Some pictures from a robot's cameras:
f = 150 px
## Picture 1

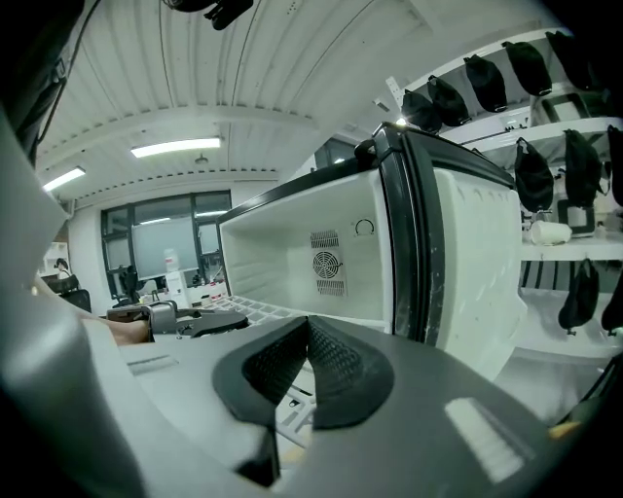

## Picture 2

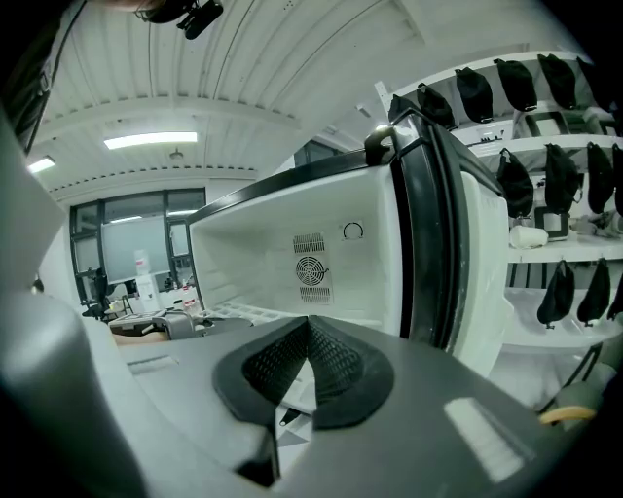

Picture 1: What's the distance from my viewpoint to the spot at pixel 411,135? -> 9.5 centimeters
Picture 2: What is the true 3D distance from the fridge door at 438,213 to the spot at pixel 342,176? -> 10.3 centimeters
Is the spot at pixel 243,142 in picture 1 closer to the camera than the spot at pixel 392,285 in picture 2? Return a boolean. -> False
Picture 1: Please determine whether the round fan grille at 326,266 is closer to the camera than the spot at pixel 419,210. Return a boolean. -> False
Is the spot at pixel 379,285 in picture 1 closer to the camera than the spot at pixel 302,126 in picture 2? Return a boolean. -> True
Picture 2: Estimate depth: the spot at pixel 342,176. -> 15.0 centimeters
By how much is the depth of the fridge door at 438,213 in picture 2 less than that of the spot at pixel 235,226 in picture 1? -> 29.1 centimeters
